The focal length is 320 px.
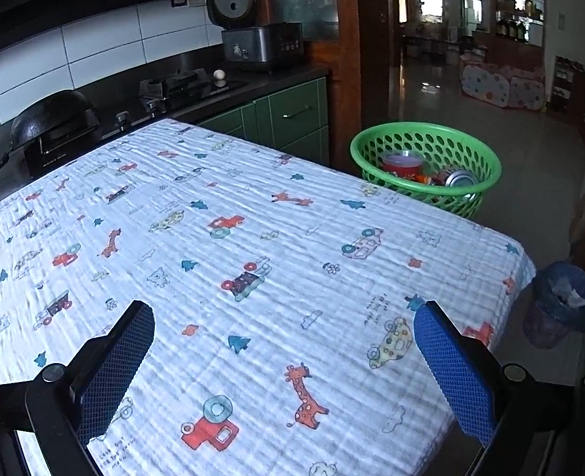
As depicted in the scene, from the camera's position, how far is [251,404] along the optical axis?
0.201 meters

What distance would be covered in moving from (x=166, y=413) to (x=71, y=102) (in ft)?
3.124

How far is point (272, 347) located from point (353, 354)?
0.061m

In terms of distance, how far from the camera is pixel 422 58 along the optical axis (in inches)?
189.95

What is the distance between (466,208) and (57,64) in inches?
52.29

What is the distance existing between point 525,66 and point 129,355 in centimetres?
513.4

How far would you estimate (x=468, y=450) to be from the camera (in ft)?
2.303

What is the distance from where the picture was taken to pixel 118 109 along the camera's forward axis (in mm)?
966

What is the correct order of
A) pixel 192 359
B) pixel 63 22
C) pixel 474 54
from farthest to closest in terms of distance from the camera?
pixel 474 54
pixel 63 22
pixel 192 359

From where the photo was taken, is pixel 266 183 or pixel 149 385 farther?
pixel 266 183

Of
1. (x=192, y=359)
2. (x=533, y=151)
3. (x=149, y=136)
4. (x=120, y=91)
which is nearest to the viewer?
(x=192, y=359)

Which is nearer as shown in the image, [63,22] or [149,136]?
[149,136]

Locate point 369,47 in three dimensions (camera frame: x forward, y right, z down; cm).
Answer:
(110.8, 31.5, -75.5)

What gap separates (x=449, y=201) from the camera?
44.0 cm

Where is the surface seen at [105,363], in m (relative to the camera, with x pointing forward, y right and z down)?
(0.074, -0.051, 0.036)

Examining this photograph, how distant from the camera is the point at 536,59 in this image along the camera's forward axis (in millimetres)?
2982

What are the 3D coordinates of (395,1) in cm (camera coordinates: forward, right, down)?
(416.0, 177.7, -389.0)

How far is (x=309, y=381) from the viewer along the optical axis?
21.3 centimetres

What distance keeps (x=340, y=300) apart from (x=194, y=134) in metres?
0.490

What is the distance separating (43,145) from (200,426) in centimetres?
91.7

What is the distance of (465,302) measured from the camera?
0.815ft

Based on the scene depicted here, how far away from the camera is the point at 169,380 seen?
0.216m

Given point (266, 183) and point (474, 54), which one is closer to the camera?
point (266, 183)
